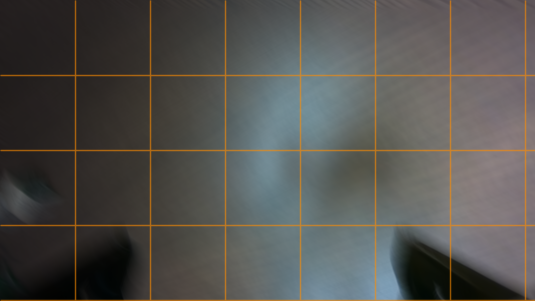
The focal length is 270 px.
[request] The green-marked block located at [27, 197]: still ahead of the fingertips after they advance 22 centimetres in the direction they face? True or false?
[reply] False
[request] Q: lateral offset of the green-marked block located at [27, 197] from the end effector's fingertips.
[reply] Left 25.8 centimetres
